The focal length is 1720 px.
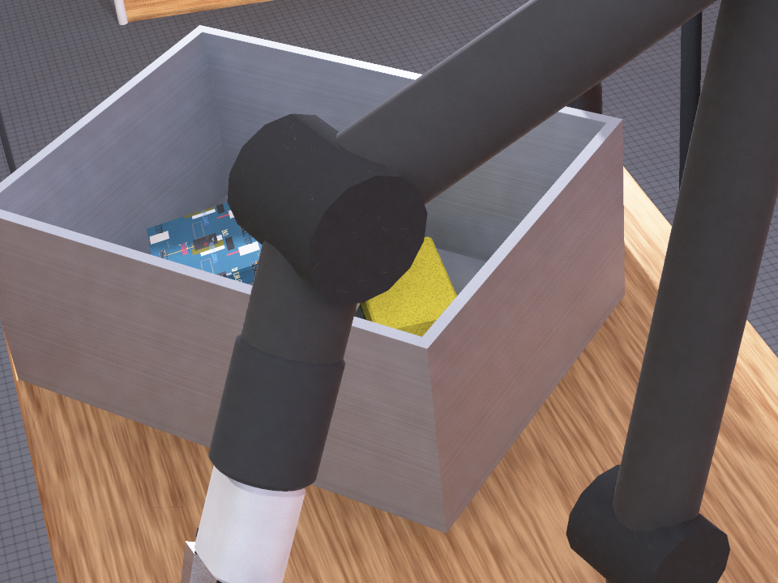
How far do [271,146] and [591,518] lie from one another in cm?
34.9

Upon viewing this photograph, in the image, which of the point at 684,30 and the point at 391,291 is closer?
the point at 391,291

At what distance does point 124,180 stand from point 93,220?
1.84 inches

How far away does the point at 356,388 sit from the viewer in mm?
1173

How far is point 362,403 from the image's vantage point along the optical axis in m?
1.18

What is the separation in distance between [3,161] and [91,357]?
160.7cm

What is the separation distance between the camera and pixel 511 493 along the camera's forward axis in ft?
4.07

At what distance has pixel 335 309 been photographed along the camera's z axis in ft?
2.65

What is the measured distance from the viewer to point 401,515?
123.0cm

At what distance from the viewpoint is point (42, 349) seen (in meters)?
1.35

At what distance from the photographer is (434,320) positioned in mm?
1348

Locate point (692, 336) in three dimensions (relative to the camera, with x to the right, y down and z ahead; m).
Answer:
(0.166, 0.025, 0.937)

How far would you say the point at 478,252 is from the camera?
1.46 meters

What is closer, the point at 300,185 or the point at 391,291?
the point at 300,185

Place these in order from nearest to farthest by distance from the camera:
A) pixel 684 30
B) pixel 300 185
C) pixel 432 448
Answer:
pixel 300 185, pixel 432 448, pixel 684 30

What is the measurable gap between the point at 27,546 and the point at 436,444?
43.34 inches

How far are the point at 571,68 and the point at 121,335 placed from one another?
574 mm

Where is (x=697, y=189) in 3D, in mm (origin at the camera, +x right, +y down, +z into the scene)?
(162, -54, 903)

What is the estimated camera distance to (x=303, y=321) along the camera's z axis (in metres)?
0.80

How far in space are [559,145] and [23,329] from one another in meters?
0.45

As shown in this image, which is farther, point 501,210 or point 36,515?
point 36,515

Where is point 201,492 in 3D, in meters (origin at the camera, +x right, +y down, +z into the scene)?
(-0.139, 0.149, 1.270)

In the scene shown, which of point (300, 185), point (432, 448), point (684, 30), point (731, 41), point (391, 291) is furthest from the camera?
point (684, 30)
